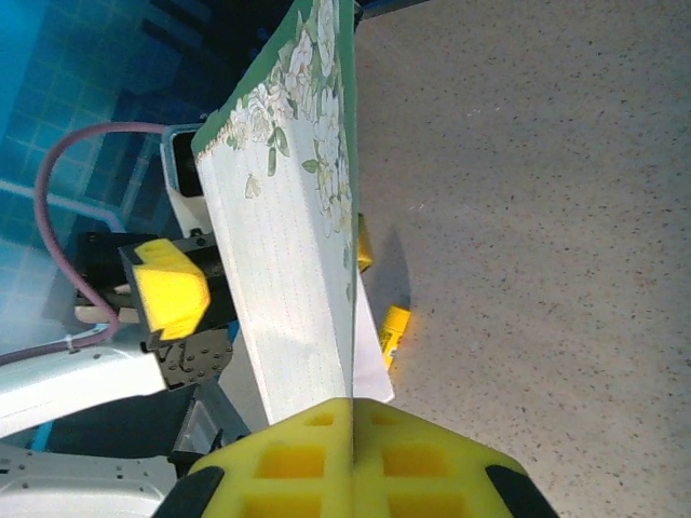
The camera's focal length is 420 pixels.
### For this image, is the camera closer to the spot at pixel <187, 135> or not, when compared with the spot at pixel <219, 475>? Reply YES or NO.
NO.

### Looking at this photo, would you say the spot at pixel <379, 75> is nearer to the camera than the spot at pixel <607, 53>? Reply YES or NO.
NO.

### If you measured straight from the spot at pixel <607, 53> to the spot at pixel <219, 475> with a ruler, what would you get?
~47.2 centimeters.

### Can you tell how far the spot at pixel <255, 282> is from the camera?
~17.1 centimeters.

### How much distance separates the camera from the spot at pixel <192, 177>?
~27.1 centimeters.

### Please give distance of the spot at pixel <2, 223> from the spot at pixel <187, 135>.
~51.4 centimeters.

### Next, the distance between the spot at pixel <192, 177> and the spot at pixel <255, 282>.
~13.4 centimeters.

